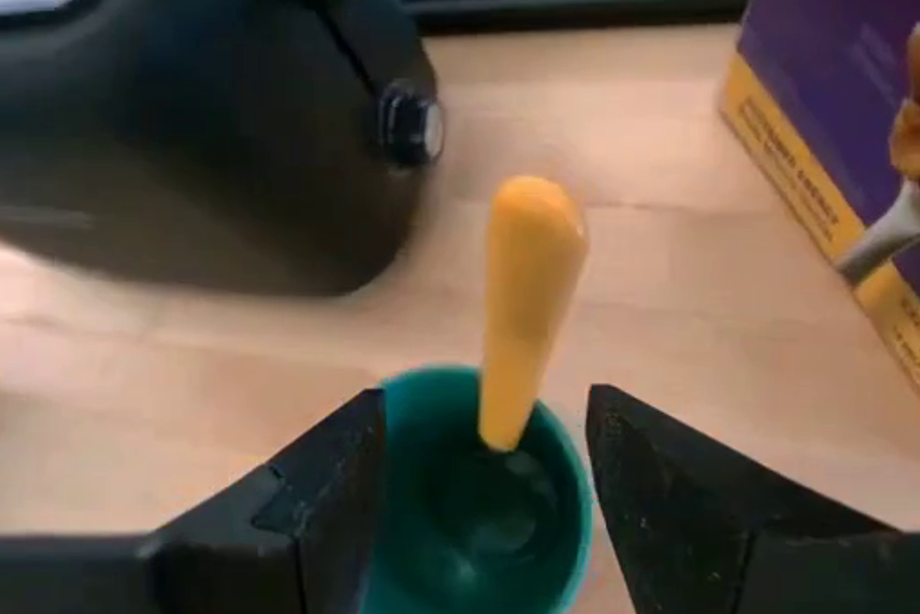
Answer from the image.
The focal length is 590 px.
Moving straight at a fixed speed, which of the spoon near <521, 302> or the cup near <472, 518> would take the camera fewer seconds to touch?
The spoon
Cropping in from just one edge, from which edge, top or bottom, would the spoon near <521, 302> survive longer than the cup near <472, 518>?
Bottom
Calling sorted(objects, key=lambda o: o.y) on pixel coordinates with y pointing down, which is last, the cup near <472, 518> or the spoon near <521, 302>?
The cup
